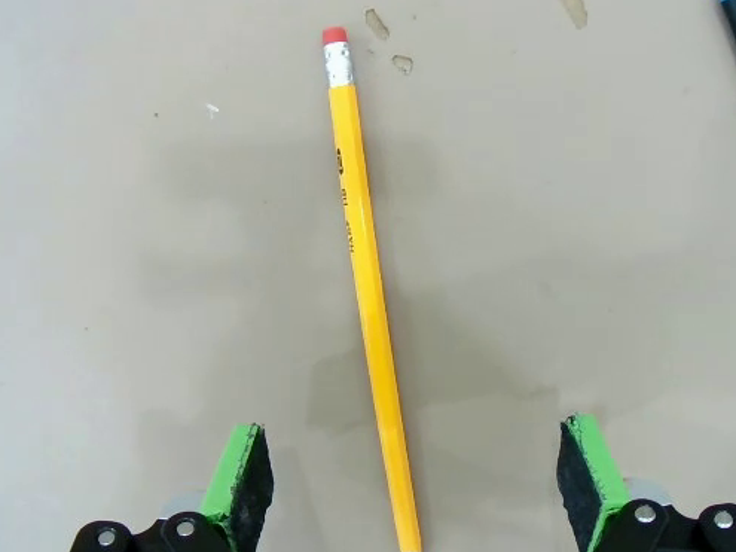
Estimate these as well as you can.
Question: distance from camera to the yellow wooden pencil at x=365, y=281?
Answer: 0.152 meters

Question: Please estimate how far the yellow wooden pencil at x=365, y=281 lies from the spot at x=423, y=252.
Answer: 0.019 meters

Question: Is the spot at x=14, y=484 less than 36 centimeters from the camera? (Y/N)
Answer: Y

